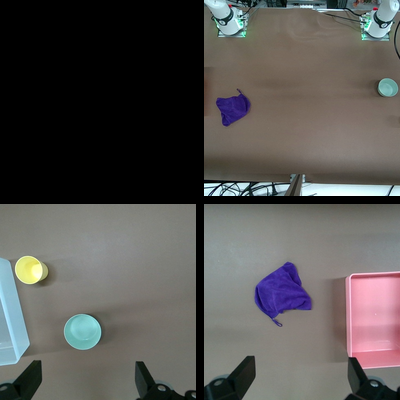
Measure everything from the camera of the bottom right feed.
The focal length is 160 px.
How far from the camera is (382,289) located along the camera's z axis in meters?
0.572

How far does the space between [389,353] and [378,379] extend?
13.4cm

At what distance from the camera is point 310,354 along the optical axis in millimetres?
631

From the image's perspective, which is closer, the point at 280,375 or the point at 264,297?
the point at 264,297

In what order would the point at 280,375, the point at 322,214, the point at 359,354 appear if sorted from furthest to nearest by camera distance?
the point at 280,375, the point at 359,354, the point at 322,214

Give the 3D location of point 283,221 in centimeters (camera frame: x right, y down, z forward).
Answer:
(-6.4, -28.1, 55.7)

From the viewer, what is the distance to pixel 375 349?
609 mm

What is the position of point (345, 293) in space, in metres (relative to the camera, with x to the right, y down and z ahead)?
(0.163, -0.031, 0.582)

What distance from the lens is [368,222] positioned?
539 millimetres

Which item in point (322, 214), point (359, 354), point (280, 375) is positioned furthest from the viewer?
point (280, 375)

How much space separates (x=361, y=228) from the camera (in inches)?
21.42

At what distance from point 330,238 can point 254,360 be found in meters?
0.514

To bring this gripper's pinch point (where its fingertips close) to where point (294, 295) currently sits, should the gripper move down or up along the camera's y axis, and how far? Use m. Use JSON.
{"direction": "up", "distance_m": 0.083}

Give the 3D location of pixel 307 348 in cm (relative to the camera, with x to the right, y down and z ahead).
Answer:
(2.3, 18.6, 62.9)

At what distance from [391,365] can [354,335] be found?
162mm

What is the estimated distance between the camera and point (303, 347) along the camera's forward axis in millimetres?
629

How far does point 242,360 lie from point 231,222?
1.708 feet

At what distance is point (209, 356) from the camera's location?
656 millimetres

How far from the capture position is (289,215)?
1.811 feet

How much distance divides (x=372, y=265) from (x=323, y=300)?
8.86 inches

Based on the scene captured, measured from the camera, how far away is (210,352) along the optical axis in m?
0.653

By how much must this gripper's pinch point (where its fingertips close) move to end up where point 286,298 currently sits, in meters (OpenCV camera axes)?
(-0.055, -0.074, 0.404)

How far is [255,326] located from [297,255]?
0.313 metres

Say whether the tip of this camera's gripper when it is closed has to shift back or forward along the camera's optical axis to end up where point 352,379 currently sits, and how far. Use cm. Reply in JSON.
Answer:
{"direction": "back", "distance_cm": 3.9}

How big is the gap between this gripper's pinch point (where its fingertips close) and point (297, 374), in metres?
0.540

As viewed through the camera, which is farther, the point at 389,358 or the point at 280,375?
the point at 280,375

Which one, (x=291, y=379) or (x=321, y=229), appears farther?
(x=291, y=379)
